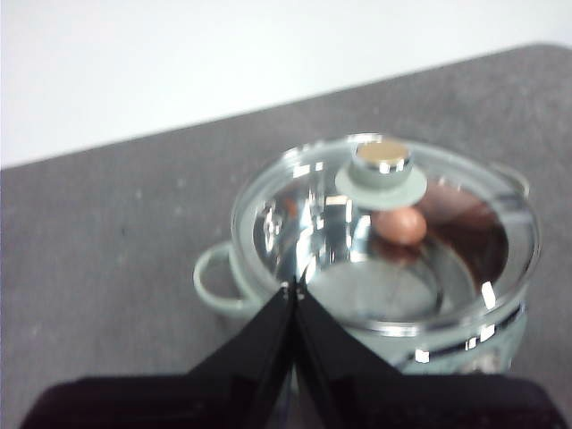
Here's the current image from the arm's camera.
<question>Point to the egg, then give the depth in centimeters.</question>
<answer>[399, 225], 38.0 centimeters</answer>
